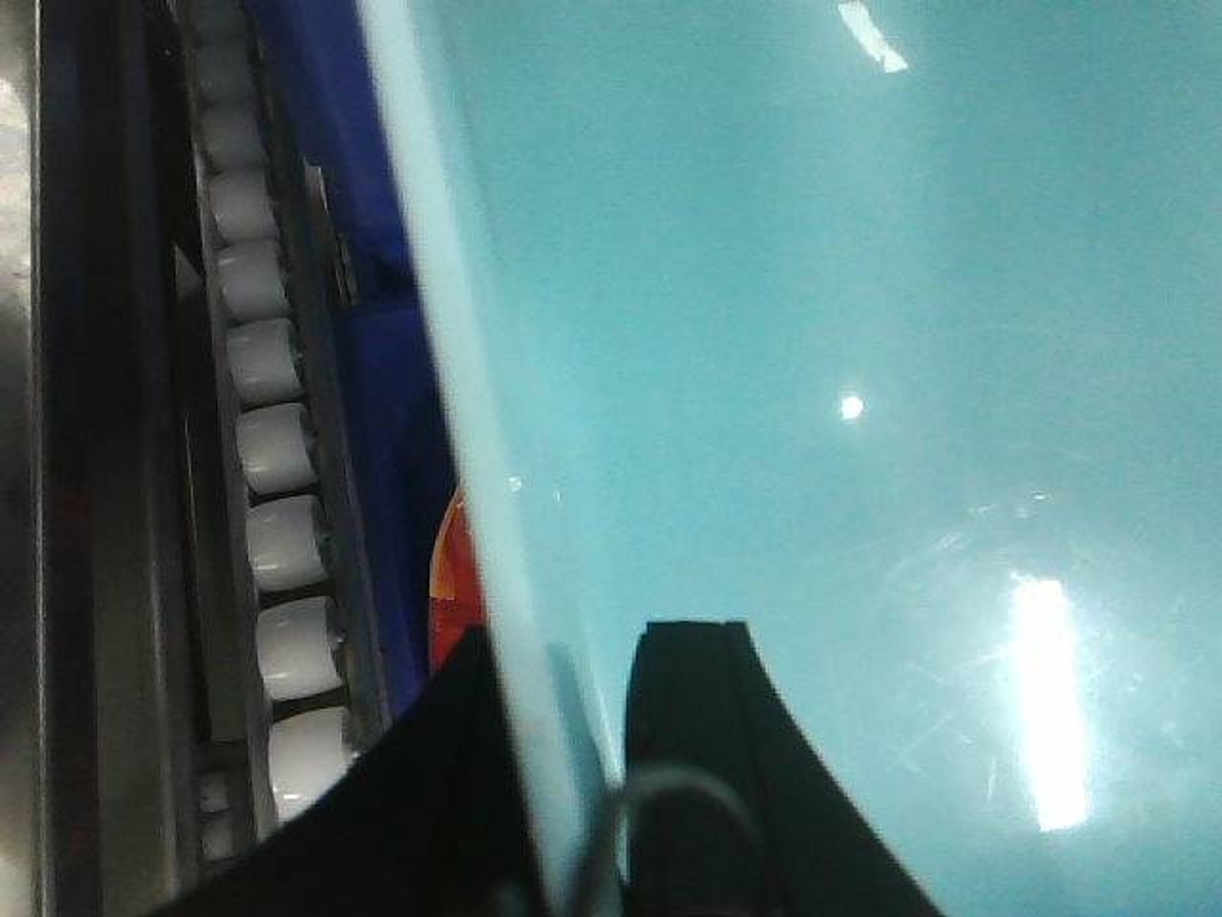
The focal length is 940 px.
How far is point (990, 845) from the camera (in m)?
0.171
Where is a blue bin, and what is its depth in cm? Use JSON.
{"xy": [804, 381], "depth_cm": 19.1}
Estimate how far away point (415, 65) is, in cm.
11.5
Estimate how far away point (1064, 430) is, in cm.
18.9
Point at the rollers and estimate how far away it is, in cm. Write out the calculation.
Location: (275, 449)
Endpoints: (266, 410), (285, 494)
Size in pixels = sqrt((285 - 266)^2 + (494 - 410)^2) = 86 px
Actual size ≈ 3.1 cm
Depth = focal length * actual size / size in pixels = 940 * 3.1 / 86 = 33.9 cm
